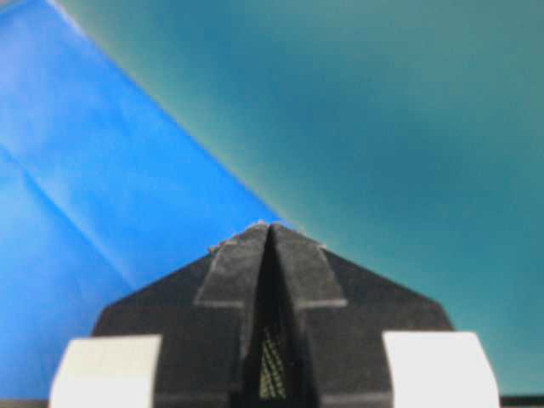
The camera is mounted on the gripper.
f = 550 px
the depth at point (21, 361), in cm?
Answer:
Measured from the camera, point (21, 361) is 42.2 cm away.
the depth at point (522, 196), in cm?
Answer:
Measured from the camera, point (522, 196) is 31.6 cm away.
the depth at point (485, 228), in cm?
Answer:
Measured from the camera, point (485, 228) is 35.4 cm away.
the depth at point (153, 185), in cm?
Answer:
Measured from the camera, point (153, 185) is 52.0 cm away.
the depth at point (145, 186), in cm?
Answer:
Measured from the camera, point (145, 186) is 51.9 cm away.
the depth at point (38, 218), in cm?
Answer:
Measured from the camera, point (38, 218) is 49.4 cm away.
